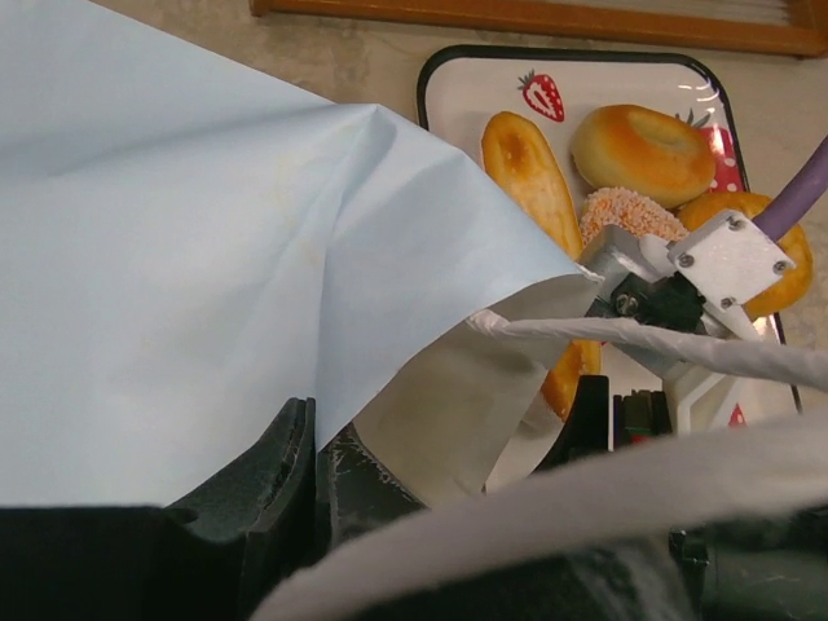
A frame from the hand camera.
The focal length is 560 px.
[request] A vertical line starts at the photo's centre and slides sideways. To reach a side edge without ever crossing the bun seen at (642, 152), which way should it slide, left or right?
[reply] Left.
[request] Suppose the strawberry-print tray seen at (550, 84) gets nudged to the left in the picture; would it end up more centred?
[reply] Yes.
